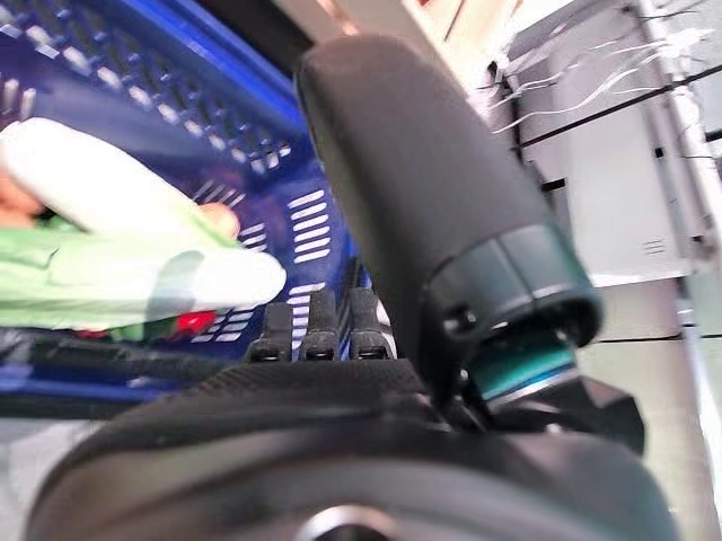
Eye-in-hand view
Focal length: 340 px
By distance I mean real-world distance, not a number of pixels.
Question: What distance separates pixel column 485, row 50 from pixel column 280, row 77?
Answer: 19.5 centimetres

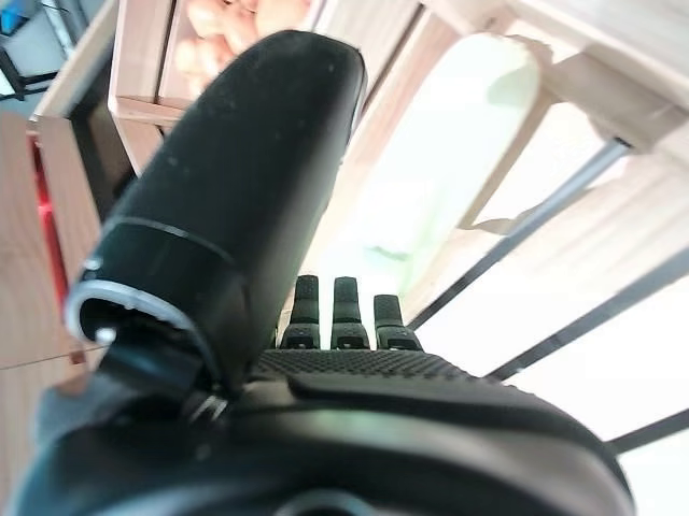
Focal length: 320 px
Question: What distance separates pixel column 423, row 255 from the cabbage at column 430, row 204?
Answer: 3.8 centimetres

